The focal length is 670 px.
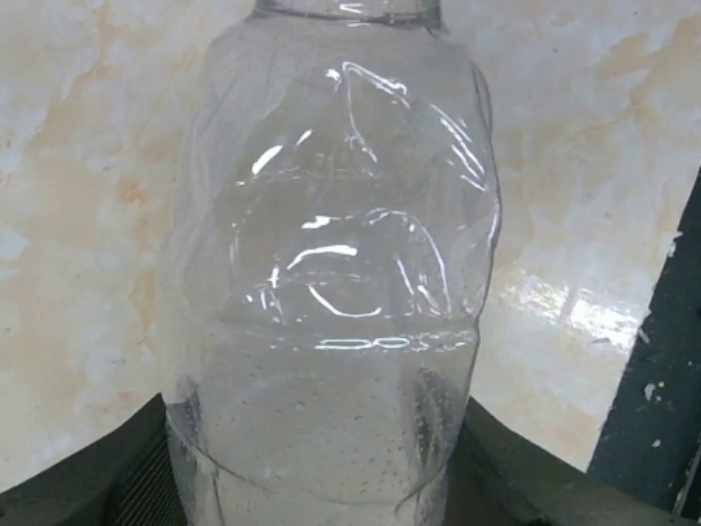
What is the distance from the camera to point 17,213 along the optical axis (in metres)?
0.277

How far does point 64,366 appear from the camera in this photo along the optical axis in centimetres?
25.8

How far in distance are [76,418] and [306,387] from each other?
0.186 meters

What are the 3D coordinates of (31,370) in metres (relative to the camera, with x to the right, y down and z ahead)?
(-0.127, 0.043, 0.258)

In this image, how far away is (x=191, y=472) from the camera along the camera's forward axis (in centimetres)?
10.7

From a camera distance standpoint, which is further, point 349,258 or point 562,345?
point 562,345

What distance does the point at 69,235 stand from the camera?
274 mm

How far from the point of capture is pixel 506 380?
0.252m

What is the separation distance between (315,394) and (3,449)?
20.4cm

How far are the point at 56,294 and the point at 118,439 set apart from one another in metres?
0.187

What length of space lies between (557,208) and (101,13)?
0.219 meters

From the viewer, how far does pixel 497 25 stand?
296 mm

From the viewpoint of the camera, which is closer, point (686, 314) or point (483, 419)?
point (483, 419)

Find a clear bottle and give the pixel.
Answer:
(328,317)

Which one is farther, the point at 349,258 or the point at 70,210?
the point at 70,210

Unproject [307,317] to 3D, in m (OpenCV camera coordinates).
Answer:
(-0.007, 0.008, 0.101)

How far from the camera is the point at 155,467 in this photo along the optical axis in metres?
0.098

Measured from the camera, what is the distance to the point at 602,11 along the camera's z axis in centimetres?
29.7
